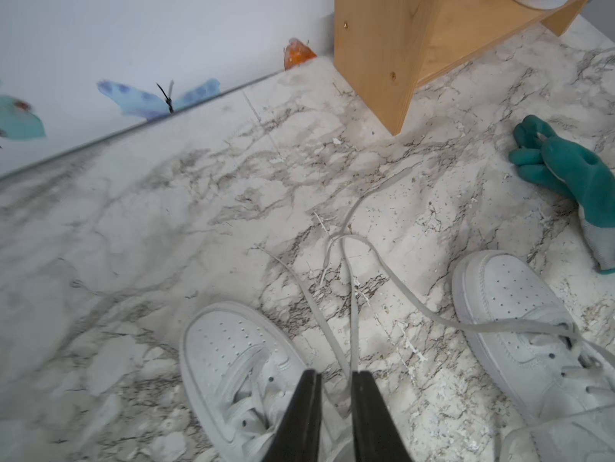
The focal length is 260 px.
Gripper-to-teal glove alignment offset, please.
26.8 centimetres to the right and 1.9 centimetres up should do it.
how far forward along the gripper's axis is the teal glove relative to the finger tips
25.4 centimetres.
